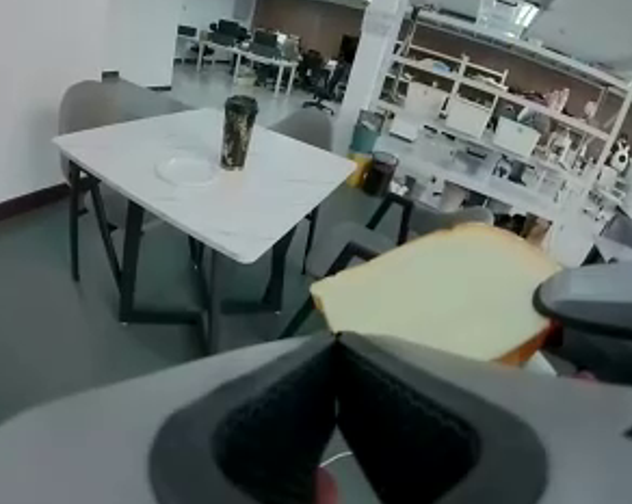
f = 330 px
**Quick one: depth of the spot at pixel (37,167) in feet?**
4.6

**What's the z-distance of the spot at pixel (488,193) from the camera in feet?**
8.4

**Find the distance between the spot at pixel (115,286) and the spot at pixel (234,83). Answer in feet.**
16.2

**Depth comparison between the spot at pixel (109,40) and the spot at pixel (115,286): which is farther?**
spot at pixel (109,40)

**Camera distance of the spot at pixel (388,37) in feet?**
7.2

**How far off is the spot at pixel (234,83) from whoever took this picture in feet?**
16.7

**Give me the depth of the spot at pixel (503,65). Answer in feet.**
14.0

**How far from the spot at pixel (388,37) is the spot at pixel (503,65) in feet?**
11.5

